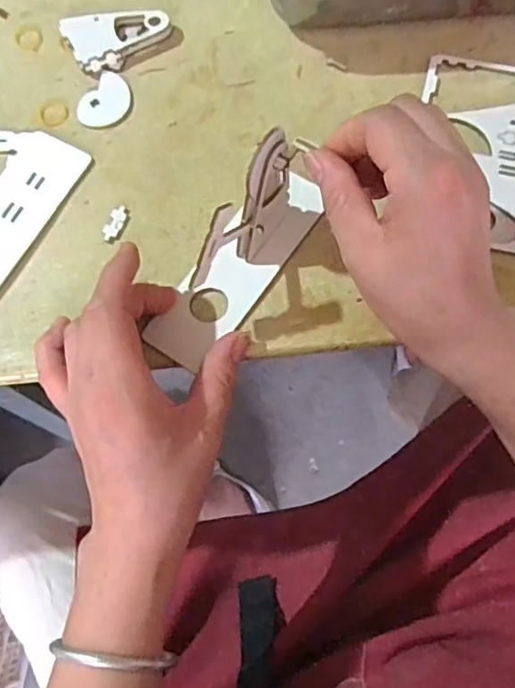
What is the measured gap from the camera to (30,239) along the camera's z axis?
398 mm

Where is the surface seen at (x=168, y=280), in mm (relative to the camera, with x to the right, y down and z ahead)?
(-55, -39, 384)

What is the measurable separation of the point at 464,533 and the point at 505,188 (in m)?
0.271

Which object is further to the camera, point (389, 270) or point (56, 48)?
point (56, 48)

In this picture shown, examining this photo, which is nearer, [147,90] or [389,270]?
[389,270]

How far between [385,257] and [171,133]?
0.204 m

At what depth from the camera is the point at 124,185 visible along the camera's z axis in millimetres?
409

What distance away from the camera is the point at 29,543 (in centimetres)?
54.3

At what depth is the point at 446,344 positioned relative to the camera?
0.293m

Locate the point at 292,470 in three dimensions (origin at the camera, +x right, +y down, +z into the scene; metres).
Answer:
(0.062, 0.225, 1.077)

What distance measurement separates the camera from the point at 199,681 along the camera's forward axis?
1.538 ft

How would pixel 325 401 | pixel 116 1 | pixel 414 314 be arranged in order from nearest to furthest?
pixel 414 314 < pixel 116 1 < pixel 325 401

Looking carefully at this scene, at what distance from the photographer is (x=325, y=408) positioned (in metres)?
1.106

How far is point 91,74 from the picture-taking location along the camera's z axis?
0.440 m

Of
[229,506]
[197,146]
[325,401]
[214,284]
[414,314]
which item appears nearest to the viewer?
[414,314]

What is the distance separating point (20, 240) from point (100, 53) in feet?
0.483

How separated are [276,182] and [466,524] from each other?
0.322m

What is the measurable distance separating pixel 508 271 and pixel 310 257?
0.121 meters

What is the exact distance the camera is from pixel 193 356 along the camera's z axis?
0.360 metres

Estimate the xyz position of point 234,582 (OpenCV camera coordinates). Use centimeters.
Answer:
(-2.1, 21.8, 55.0)

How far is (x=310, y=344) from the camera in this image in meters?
0.364

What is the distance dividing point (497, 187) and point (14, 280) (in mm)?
312

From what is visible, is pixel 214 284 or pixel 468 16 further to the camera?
pixel 468 16
